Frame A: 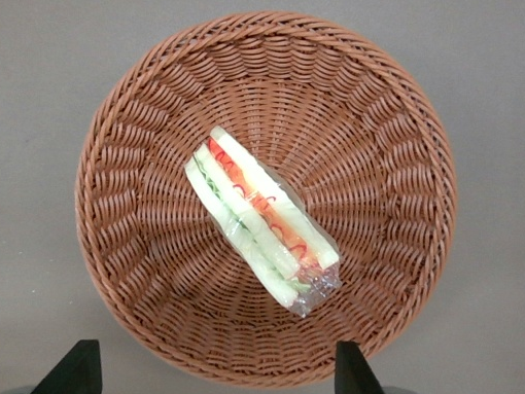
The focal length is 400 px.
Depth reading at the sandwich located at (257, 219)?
0.264 m
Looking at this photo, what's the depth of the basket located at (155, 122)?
0.328 m
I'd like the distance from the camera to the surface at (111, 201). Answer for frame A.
0.318 m
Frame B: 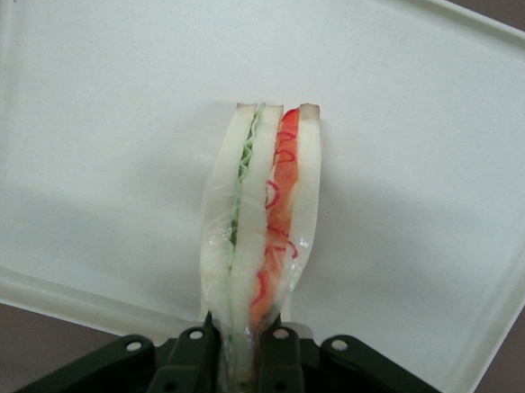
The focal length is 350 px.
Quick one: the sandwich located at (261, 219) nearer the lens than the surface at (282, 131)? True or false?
true
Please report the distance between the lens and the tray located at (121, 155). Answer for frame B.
0.224 m
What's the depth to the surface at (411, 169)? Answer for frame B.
0.221 m
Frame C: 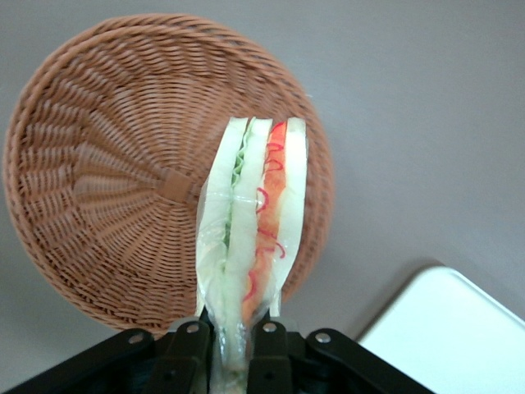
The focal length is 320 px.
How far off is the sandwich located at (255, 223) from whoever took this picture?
0.152 m
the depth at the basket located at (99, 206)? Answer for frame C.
0.326 m
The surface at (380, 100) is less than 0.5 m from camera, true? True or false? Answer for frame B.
true
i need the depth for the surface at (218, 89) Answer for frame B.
0.212 m
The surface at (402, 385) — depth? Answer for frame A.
0.385 m
